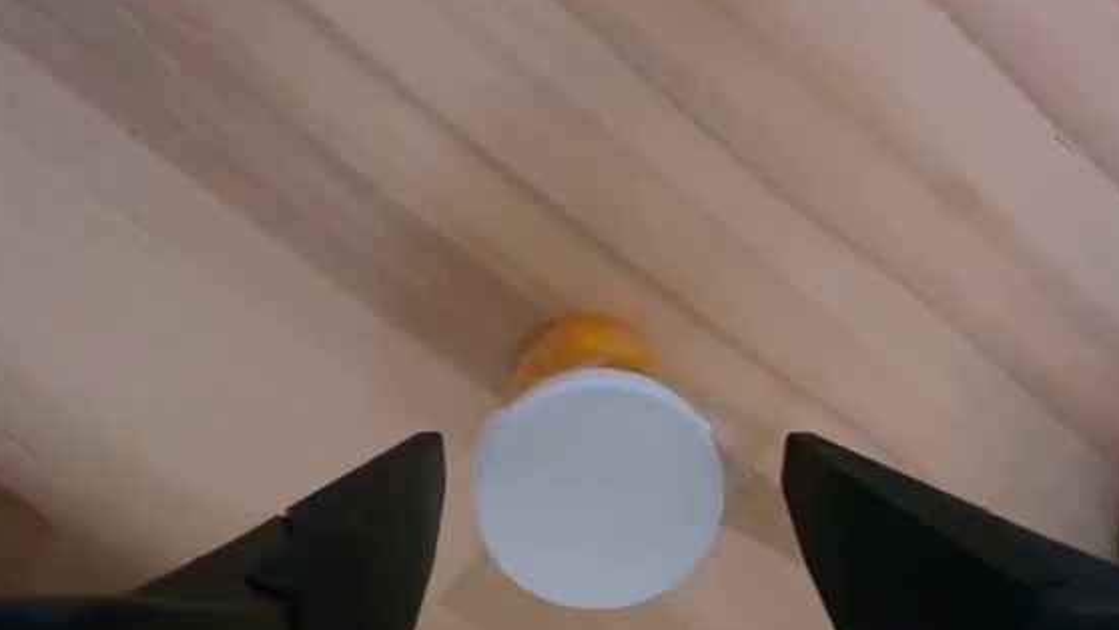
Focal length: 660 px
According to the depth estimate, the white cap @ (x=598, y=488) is 11.8 cm from the camera.
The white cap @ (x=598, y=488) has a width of 4.4 cm.
